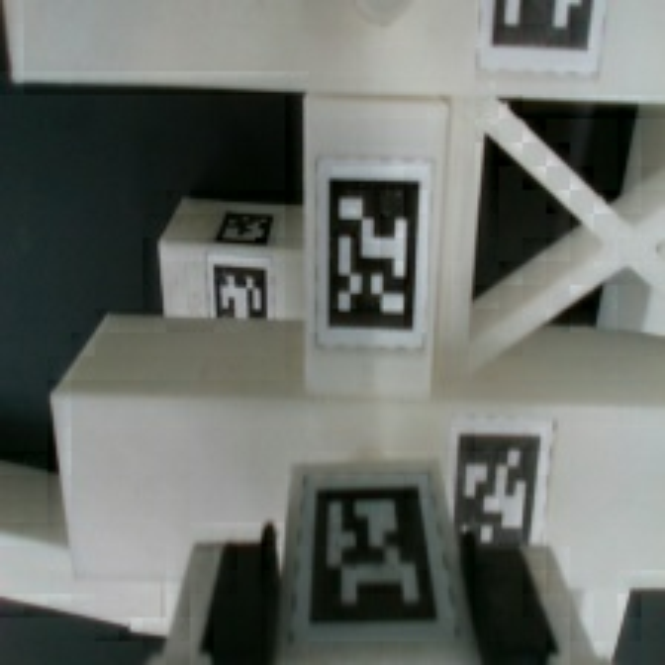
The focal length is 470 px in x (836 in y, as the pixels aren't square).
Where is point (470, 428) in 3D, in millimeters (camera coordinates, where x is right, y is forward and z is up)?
(33, 118, -14)

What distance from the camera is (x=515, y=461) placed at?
12.0 cm

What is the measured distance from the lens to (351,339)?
0.369ft

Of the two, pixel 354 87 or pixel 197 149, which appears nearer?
pixel 354 87

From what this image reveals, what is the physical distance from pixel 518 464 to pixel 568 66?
5.5 cm

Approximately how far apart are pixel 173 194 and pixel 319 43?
128 mm

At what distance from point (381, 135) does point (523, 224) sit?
4.93 inches

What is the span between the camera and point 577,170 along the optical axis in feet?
0.656

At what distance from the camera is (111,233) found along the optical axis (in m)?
0.209

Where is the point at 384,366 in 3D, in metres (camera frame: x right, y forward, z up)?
(0.011, 0.114, -0.005)

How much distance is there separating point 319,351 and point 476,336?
0.137 feet

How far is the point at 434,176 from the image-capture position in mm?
105

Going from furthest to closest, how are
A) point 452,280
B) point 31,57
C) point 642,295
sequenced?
point 642,295 > point 452,280 > point 31,57

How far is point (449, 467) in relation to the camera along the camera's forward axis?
0.393 ft

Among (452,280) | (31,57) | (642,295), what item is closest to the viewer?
(31,57)

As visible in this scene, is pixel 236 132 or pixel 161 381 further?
pixel 236 132

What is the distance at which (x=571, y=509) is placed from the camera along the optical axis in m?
0.123

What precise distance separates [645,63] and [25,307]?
0.241 metres

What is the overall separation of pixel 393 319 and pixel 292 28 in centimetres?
4.3

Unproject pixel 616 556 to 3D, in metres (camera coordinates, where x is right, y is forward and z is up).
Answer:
(0.075, 0.126, -0.035)

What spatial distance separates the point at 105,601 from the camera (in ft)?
0.695

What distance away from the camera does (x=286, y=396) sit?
0.114 meters

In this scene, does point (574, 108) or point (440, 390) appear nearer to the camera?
point (440, 390)
